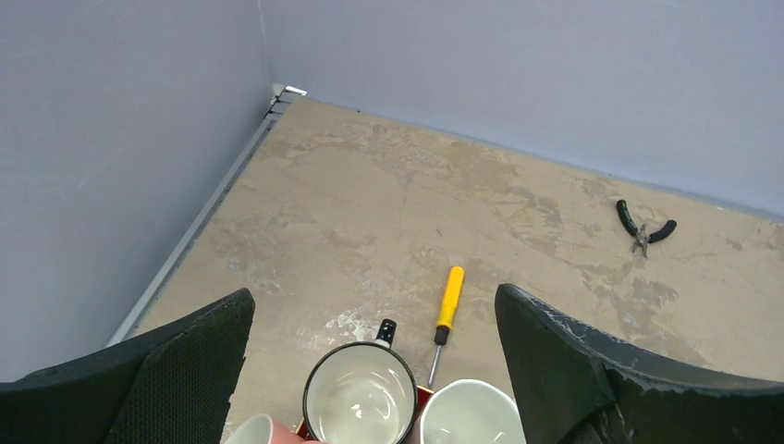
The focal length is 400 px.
Prompt: If a level laser beam moves downward across the image from its top, which of the white-rimmed cup near (470, 413) or the yellow screwdriver near (449, 300) does it cross first?
Response: the yellow screwdriver

Prompt: If objects in the photo were listed from top to bottom, which of the yellow screwdriver near (449, 300) or the white-rimmed cup near (470, 413) would come later?
Response: the white-rimmed cup

